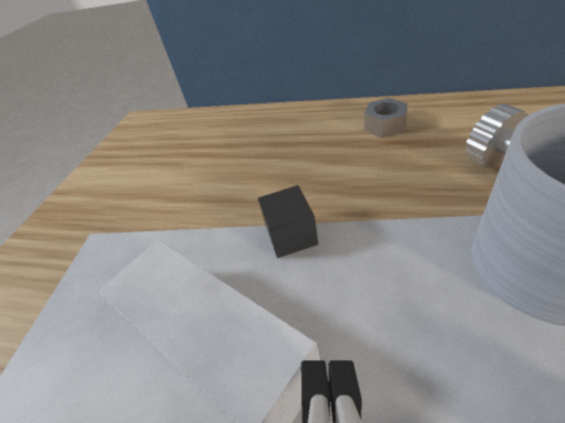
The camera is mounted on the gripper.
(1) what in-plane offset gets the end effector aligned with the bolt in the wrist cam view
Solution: 13.3 centimeters right, 8.4 centimeters up.
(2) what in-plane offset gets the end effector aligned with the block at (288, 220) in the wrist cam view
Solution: 1.8 centimeters left, 3.0 centimeters up.
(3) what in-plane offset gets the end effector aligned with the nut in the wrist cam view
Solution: 7.2 centimeters right, 9.1 centimeters up.
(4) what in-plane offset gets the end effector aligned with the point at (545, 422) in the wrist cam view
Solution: 10.3 centimeters right, 3.8 centimeters down.
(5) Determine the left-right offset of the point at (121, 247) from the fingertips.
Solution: 15.9 centimeters left.
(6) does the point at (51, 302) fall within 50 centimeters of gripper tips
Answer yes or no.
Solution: Yes.
